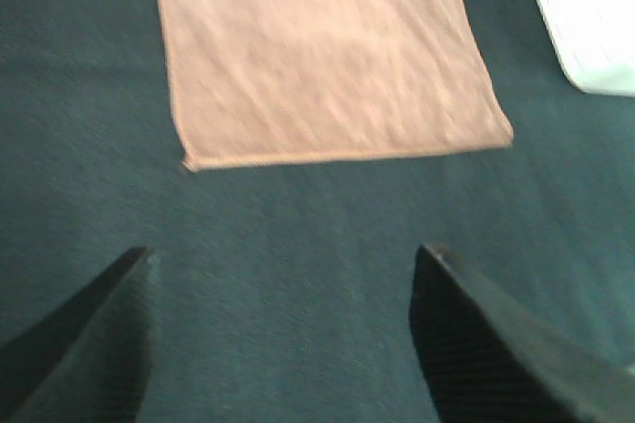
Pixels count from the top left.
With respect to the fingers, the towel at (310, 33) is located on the right.
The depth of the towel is 44.8cm.
